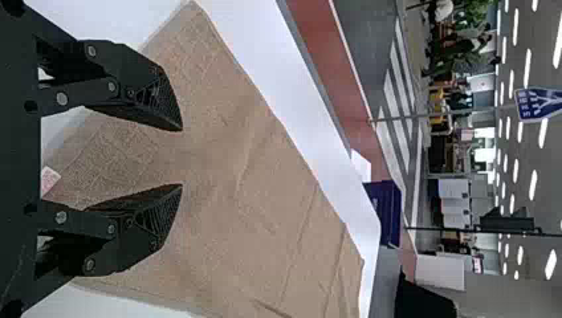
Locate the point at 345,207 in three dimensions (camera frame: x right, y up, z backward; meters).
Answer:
(0.169, -0.131, -0.757)

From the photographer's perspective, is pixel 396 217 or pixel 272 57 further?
pixel 396 217

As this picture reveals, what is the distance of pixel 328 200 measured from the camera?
0.67 meters

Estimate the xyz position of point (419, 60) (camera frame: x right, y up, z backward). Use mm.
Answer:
(3613, 2552, -7454)

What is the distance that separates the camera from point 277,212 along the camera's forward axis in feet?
1.62

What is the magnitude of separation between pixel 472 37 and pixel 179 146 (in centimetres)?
980.8

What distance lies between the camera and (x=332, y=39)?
281.7 centimetres

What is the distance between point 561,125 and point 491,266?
4.13 meters

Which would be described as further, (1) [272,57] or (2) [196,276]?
(1) [272,57]

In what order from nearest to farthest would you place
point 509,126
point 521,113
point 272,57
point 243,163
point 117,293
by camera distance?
point 117,293 → point 243,163 → point 272,57 → point 521,113 → point 509,126

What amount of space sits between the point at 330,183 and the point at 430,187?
877.2 cm

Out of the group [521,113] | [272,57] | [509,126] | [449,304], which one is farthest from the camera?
[509,126]

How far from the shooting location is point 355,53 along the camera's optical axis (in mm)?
3493

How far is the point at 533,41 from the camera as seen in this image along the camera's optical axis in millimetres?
6710

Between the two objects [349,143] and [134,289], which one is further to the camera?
[349,143]

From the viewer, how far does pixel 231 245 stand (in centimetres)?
39.3

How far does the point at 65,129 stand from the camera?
0.787 feet

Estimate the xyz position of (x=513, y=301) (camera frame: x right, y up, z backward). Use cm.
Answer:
(451.0, -279.2, -552.0)

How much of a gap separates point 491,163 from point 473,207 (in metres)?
1.34

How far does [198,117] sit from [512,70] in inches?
419.17

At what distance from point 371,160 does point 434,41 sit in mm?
6238

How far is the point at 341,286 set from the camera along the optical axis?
2.321 ft

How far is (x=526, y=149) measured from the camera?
276.74 inches
